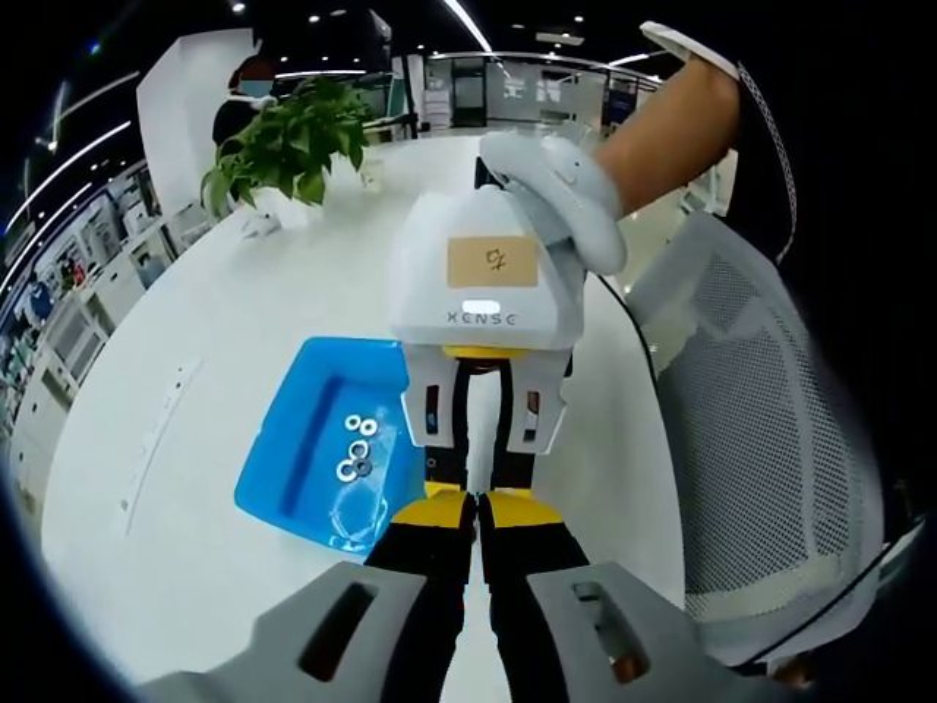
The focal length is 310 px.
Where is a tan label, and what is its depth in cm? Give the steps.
Position in the image: (483, 262)
Edges: (448, 262), (536, 261)
Apparent size = √((536 − 448)² + (262 − 261)²) = 88 px
Real size ≈ 2.5 cm
Distance from the camera = focal length × real size ÷ apparent size = 310 × 2.5 ÷ 88 = 8.8 cm
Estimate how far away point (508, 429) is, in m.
0.158
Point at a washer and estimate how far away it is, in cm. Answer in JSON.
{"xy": [359, 450], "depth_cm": 23.8}
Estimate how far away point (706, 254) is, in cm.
26.8
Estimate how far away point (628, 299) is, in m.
0.377
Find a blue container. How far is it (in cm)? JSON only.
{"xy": [290, 489], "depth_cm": 20.6}
